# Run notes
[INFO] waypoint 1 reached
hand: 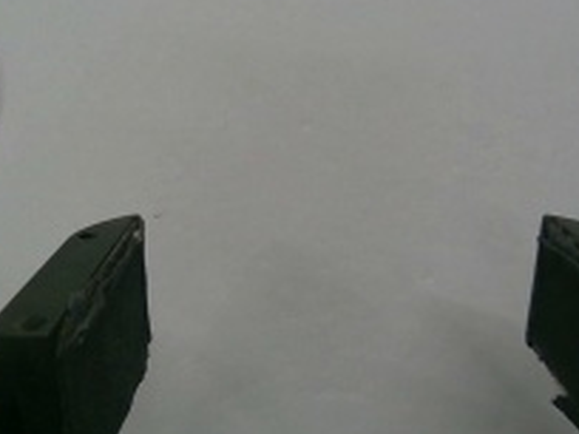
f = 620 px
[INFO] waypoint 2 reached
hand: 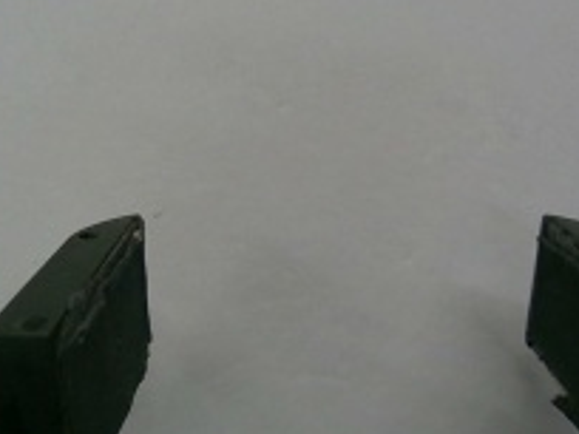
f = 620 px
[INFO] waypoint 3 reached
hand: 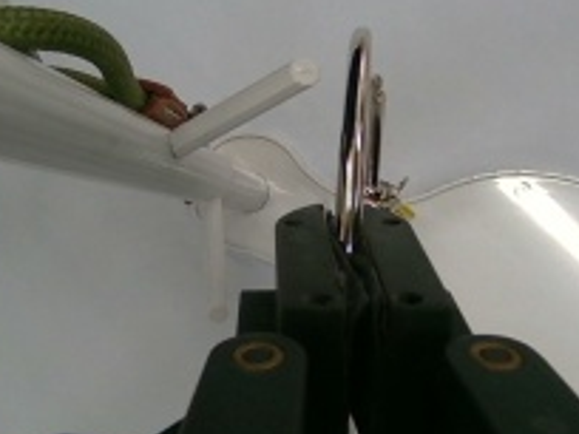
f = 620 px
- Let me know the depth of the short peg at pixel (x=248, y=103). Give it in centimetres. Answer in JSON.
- {"result_cm": 14.9}
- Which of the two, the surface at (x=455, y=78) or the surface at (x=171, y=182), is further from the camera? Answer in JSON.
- {"result": "surface at (x=455, y=78)"}
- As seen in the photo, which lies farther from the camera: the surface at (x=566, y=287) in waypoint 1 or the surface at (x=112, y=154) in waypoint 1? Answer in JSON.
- {"result": "surface at (x=112, y=154) in waypoint 1"}
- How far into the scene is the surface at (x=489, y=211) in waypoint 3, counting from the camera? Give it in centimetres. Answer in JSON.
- {"result_cm": 28.3}
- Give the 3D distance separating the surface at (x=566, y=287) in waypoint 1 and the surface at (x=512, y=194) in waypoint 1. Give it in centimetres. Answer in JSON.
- {"result_cm": 5.3}
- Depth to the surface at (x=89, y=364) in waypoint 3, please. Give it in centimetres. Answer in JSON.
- {"result_cm": 32.0}
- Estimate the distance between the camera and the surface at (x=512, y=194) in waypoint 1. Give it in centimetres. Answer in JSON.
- {"result_cm": 13.4}
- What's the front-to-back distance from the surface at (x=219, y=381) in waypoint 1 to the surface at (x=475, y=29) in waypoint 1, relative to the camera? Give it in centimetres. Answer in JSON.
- {"result_cm": 4.0}
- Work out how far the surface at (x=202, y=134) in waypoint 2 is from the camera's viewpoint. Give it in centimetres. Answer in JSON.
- {"result_cm": 13.9}
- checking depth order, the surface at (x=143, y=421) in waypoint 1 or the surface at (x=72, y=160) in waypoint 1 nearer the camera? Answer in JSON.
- {"result": "surface at (x=143, y=421) in waypoint 1"}
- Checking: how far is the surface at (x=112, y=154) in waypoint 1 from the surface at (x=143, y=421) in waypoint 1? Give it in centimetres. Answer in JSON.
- {"result_cm": 6.2}
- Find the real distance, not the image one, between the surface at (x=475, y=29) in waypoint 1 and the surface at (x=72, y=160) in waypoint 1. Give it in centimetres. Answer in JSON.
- {"result_cm": 10.4}
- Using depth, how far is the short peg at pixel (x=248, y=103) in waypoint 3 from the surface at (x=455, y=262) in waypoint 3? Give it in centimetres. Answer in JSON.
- {"result_cm": 16.7}
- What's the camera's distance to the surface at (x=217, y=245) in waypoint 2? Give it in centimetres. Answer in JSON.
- {"result_cm": 12.6}
